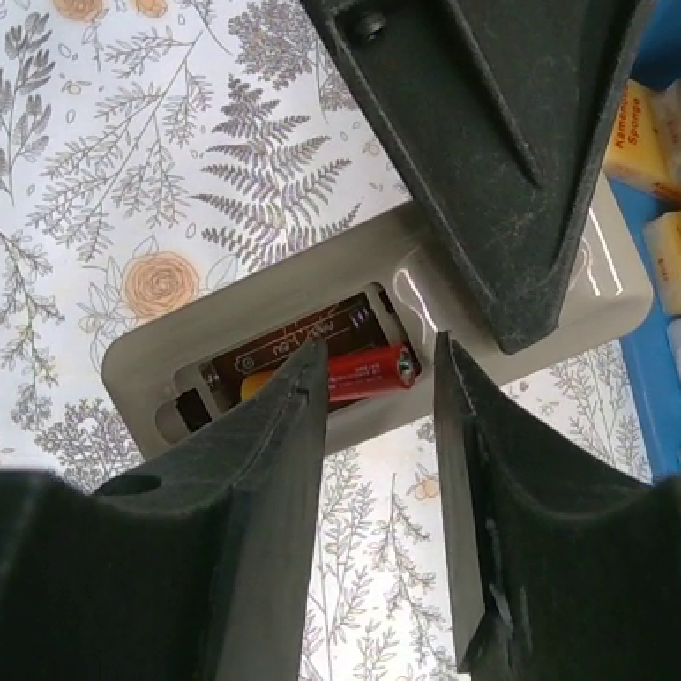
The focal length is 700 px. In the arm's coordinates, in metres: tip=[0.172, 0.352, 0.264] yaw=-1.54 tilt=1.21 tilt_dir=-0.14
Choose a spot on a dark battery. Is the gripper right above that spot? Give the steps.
Dark battery: at (371, 373)
Going straight down, the gripper lands at: (371, 358)
Offset right in the image ≈ 0.001 m
Offset up in the image ≈ -0.003 m
Image right, in the arm's axes = (cos(yaw), sin(yaw)) = (cos(-1.54), sin(-1.54)) = (0.031, -1.000)
Image up, in the arm's axes = (-sin(yaw), cos(yaw)) = (1.000, 0.031)
Move = offset right × image right + offset up × image up = 0.001 × (0.031, -1.000) + (-0.003) × (1.000, 0.031) = (-0.003, -0.001) m
Target = tip + move = (0.172, 0.352) + (-0.003, -0.001) = (0.169, 0.351) m
Distance to move = √((-0.003)² + (-0.001)²) = 0.003 m
Lined up (within 0.02 m)? 0.003 < 0.02, so yes
